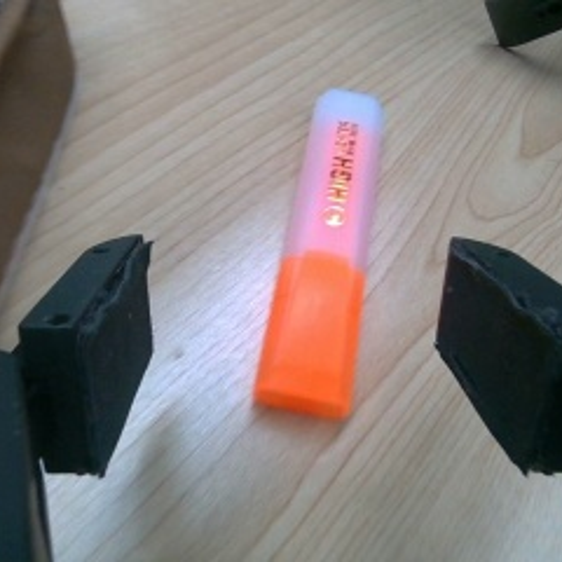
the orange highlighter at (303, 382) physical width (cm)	2.3
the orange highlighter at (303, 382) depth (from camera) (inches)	4.8
